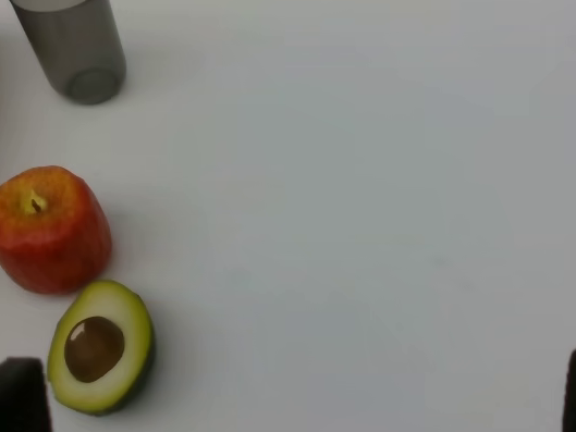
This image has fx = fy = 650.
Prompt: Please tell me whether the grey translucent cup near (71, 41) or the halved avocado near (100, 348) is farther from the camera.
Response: The grey translucent cup is the more distant one.

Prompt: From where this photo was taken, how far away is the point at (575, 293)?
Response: Maybe 43.8 centimetres.

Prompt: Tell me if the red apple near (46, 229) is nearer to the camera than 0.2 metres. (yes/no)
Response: No.

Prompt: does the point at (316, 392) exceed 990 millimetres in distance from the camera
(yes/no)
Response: No.

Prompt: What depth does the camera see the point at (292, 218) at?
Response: 48.2 centimetres or so.

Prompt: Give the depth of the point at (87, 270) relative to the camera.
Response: 42.7 centimetres from the camera.

